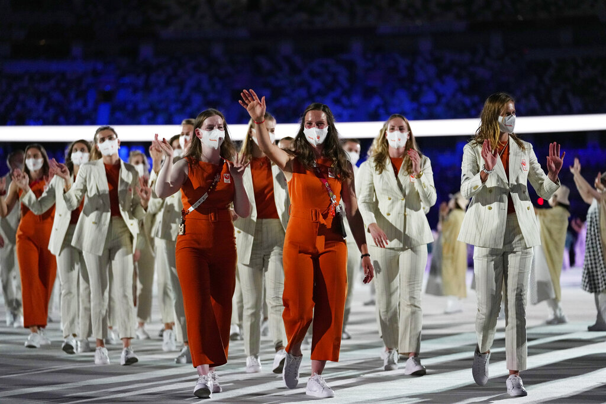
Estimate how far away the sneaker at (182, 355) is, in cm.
1560.0
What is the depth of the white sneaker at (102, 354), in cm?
1560.0
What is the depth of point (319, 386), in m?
12.588
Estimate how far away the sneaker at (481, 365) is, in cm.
1295.0
